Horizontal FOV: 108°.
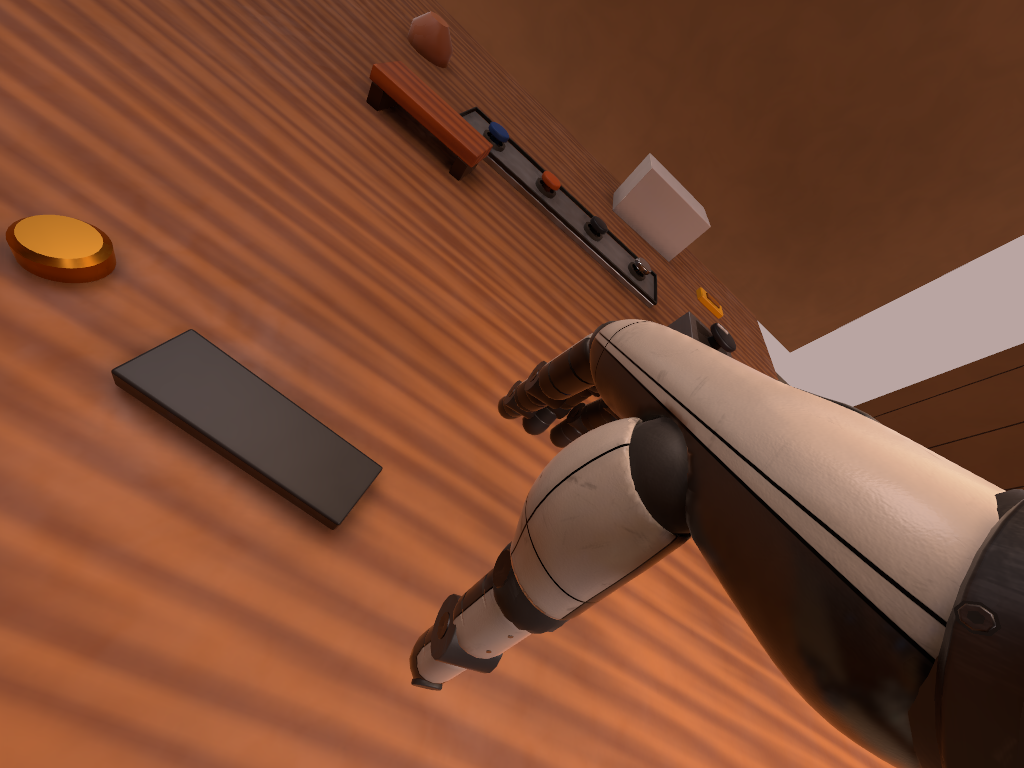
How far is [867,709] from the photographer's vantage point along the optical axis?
5.9cm

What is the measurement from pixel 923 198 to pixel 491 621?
5466 millimetres

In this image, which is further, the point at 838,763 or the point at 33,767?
the point at 838,763

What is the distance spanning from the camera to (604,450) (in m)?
0.103

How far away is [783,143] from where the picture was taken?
3.500m

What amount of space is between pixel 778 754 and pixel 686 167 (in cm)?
458.9

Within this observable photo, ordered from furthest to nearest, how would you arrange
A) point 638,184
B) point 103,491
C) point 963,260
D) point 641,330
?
1. point 963,260
2. point 638,184
3. point 103,491
4. point 641,330

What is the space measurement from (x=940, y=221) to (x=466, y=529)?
18.263 ft

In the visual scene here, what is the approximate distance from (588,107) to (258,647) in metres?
4.650

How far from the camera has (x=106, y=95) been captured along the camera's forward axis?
0.317 m

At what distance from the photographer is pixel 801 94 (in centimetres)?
325.2

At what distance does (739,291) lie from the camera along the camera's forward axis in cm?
451.6

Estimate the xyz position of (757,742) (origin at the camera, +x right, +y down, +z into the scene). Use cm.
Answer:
(25.0, 36.5, 37.6)

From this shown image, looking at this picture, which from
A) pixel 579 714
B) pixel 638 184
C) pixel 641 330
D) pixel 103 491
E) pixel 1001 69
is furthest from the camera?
pixel 1001 69

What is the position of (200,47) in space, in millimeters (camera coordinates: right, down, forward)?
(-344, -372, 409)

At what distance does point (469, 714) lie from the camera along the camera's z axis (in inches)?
9.75

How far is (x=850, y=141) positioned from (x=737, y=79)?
118.8cm

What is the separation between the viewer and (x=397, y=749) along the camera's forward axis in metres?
0.219

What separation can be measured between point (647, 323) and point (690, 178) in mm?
4668

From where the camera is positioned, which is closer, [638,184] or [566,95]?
[638,184]

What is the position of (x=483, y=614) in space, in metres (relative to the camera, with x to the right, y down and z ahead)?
(-0.010, 0.084, 0.135)

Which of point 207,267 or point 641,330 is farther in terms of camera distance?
point 207,267

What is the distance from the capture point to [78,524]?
191 mm
